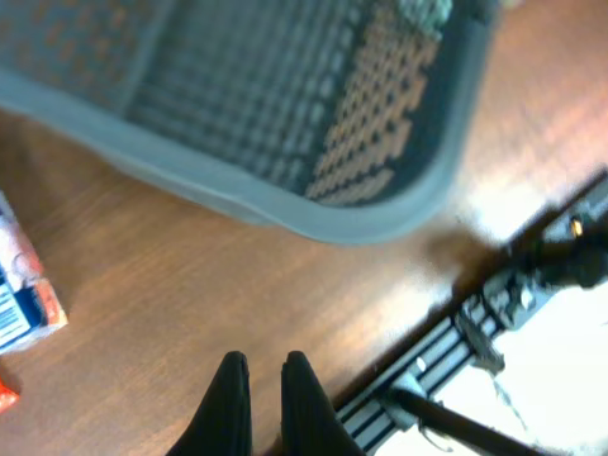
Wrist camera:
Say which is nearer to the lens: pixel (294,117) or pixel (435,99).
pixel (435,99)
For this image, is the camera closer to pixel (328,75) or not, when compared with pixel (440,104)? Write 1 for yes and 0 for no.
0
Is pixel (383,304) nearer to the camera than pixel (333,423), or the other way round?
pixel (333,423)
